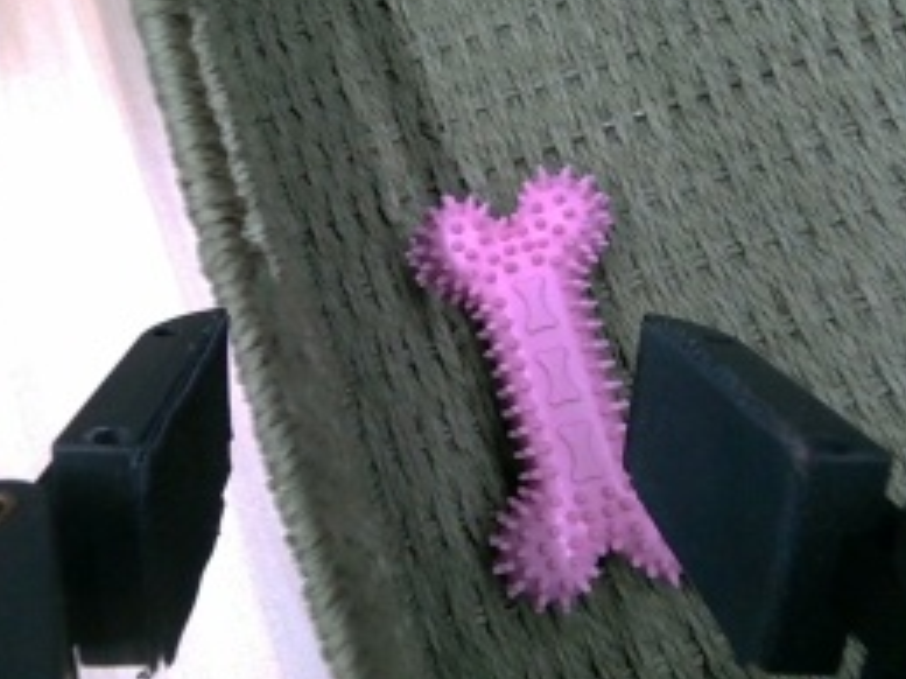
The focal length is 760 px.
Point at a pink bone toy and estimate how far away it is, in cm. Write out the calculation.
Position in the image: (543, 390)
Edge pixels: (505, 214), (590, 589)
Apparent size = sqrt((590 - 505)^2 + (589 - 214)^2) = 385 px
Real size: about 10.2 cm
Depth = focal length * real size / apparent size = 760 * 10.2 / 385 = 20.1 cm
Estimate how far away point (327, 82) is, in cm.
26.2
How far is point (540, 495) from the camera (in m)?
0.20
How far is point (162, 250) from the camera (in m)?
0.26
